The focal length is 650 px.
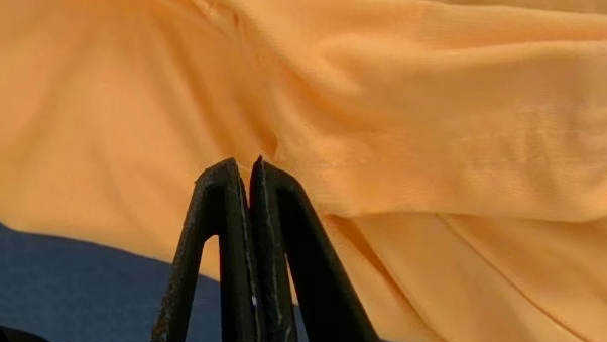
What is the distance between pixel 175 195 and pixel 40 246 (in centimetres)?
6.8

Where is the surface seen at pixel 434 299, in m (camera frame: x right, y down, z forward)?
(0.033, 0.033, 0.176)

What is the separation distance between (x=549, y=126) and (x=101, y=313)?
15.2 cm

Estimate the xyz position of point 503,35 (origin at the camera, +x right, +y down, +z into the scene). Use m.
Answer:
(0.042, -0.029, 0.154)

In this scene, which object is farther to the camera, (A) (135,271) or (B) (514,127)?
(A) (135,271)

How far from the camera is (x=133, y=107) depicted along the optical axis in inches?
6.96

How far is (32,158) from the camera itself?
7.08 inches

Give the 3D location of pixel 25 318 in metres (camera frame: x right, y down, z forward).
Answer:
(-0.103, 0.055, 0.227)

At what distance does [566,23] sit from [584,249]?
0.178 feet

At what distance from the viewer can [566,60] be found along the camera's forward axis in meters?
0.149

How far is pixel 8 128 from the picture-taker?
0.180m

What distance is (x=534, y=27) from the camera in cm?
15.5

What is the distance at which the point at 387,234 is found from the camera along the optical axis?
0.569ft

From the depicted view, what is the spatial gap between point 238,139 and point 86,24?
0.055m

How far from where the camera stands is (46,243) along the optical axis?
0.684ft

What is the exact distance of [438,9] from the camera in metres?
0.155

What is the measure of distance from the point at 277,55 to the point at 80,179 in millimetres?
70

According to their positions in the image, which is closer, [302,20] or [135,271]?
[302,20]

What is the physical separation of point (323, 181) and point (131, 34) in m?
0.068

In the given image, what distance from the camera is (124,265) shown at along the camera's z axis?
20.9 cm
